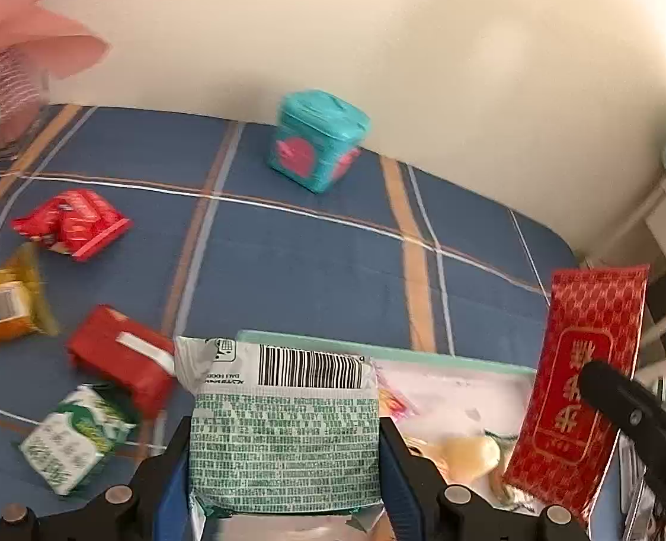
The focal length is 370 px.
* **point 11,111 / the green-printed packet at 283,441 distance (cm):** 34.5
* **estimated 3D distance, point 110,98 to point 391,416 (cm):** 48.4
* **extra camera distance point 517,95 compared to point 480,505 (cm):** 34.5
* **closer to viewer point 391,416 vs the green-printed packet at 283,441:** green-printed packet at 283,441
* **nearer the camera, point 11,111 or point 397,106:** point 11,111
